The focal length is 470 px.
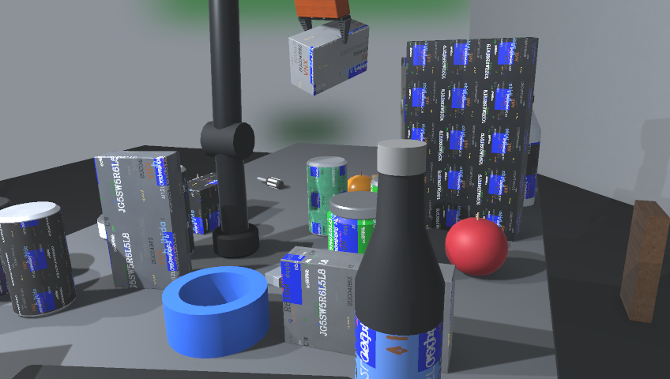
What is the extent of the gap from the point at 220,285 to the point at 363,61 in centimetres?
60.1

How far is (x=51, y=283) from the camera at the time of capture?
543 millimetres

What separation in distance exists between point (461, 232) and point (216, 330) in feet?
1.062

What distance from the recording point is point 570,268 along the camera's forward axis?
256.4cm

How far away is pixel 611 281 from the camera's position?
241.5cm

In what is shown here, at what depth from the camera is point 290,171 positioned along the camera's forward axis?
1.212 meters

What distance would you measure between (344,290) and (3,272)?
0.446 metres

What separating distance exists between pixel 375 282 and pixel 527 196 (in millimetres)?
692

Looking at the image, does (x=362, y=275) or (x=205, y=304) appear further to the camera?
(x=205, y=304)

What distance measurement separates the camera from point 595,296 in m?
2.271

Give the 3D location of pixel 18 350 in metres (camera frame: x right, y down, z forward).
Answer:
(-0.323, 0.165, 0.483)

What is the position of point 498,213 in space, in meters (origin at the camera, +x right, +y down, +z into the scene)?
(0.255, 0.037, 0.736)

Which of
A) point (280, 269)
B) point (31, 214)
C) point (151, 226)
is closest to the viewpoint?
point (31, 214)

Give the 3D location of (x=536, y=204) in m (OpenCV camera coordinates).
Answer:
(0.387, 0.030, 0.910)

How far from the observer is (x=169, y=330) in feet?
1.566

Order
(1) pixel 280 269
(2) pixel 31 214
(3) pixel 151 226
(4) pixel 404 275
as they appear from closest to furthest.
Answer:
(4) pixel 404 275, (2) pixel 31 214, (3) pixel 151 226, (1) pixel 280 269

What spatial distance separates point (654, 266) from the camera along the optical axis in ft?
6.465

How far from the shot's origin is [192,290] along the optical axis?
527 millimetres

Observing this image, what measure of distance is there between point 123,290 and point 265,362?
0.256m

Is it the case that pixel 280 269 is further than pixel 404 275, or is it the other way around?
pixel 280 269

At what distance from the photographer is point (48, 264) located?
0.537 meters

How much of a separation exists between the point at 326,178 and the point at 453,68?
10.02 inches
